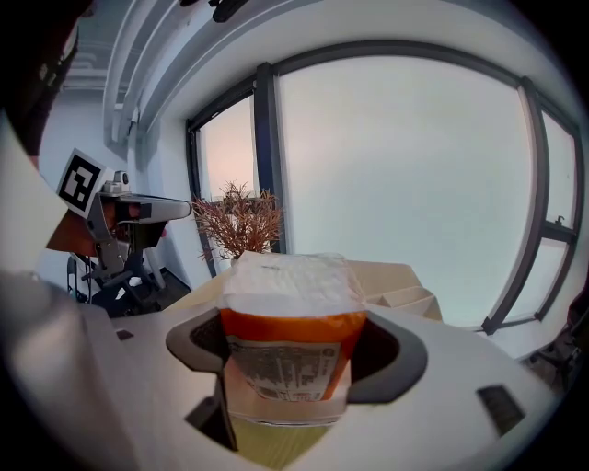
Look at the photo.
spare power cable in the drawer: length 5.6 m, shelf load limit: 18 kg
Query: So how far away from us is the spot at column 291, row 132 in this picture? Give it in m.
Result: About 0.681 m.
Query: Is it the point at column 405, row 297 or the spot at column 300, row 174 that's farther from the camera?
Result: The spot at column 300, row 174.
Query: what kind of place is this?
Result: Indoor room with large frosted windows.
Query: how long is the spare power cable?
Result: The spare power cable is 5.6 m long.
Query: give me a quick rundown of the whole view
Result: A dark two-fingered gripper is around a white and orange packet in the foreground, with a tan box-like shape behind it. Further back there's a reddish-brown branchy plant and some equipment with a black and white square marker on it. Large frosted windows with dark frames fill much of the background.
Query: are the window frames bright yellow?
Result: No, they're dark grey.
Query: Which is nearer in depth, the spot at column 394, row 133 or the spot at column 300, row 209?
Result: The spot at column 394, row 133.
